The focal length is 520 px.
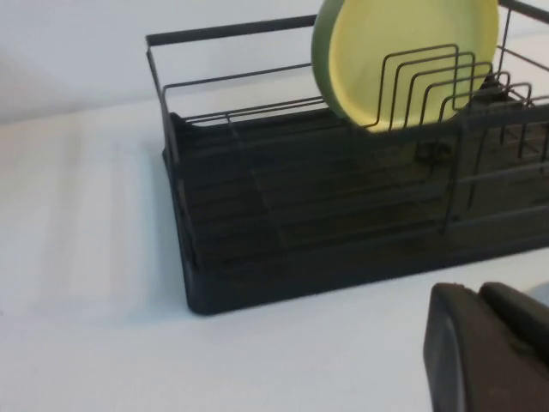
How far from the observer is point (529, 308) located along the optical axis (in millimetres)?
102

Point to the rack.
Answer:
[301, 257]

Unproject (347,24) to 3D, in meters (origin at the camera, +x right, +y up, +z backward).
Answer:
(0.072, 0.189, -0.531)

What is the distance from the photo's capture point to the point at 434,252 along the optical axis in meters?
0.436

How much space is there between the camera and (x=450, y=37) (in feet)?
1.830

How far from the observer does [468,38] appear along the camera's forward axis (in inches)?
22.07

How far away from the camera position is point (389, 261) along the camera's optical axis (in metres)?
0.435

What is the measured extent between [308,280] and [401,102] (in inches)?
9.68

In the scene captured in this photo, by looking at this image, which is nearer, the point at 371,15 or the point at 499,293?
the point at 499,293

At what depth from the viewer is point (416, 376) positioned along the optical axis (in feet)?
1.171

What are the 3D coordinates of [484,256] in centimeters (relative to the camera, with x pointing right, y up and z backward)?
(17.2, -3.7, -43.5)

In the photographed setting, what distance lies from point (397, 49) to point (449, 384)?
508 millimetres

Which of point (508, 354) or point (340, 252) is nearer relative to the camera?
point (508, 354)

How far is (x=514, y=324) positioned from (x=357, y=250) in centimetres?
35.4

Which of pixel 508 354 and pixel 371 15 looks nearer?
pixel 508 354

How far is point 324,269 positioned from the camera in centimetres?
43.8

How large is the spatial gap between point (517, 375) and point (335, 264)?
36.1 cm

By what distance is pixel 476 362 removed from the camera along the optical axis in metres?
0.085
